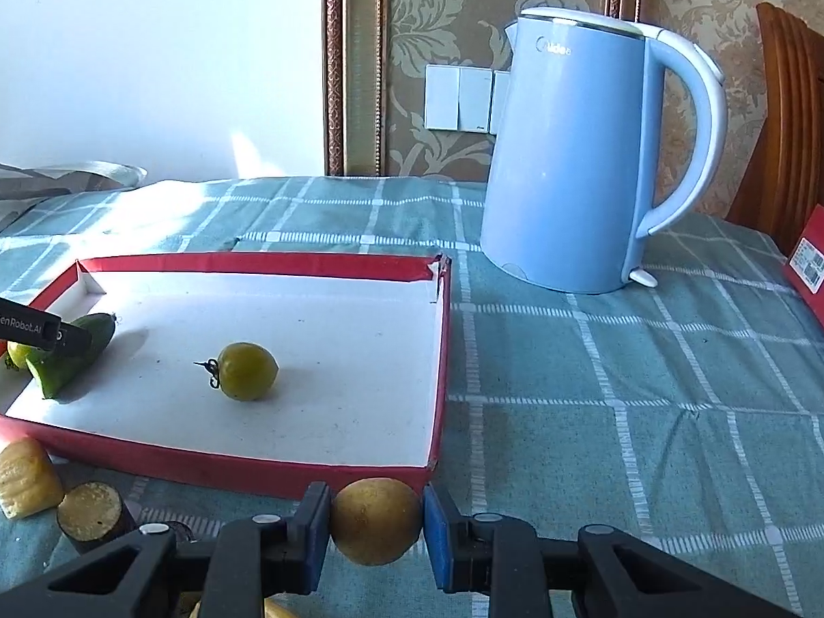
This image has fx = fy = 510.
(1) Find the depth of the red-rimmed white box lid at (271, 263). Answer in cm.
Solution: Estimated at 37.2 cm.
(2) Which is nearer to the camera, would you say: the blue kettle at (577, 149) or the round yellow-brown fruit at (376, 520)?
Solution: It looks like the round yellow-brown fruit is nearer.
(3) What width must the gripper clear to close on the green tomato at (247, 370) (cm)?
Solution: Looks like 3.7 cm.
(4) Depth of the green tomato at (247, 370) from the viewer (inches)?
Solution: 11.1 in from the camera.
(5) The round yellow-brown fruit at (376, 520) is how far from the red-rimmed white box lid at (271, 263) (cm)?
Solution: 28.6 cm
